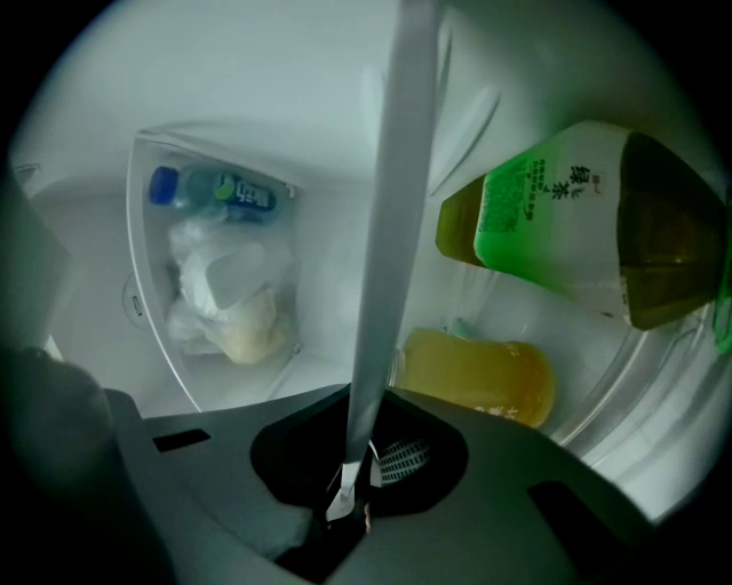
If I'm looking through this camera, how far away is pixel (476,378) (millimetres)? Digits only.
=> 112
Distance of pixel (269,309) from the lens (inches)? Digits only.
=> 11.7
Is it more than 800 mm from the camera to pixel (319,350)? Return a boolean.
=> False
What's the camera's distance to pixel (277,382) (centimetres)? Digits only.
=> 33.2
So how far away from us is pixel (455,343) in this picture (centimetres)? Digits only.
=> 13.6
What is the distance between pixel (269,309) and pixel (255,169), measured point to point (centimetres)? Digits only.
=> 23.2
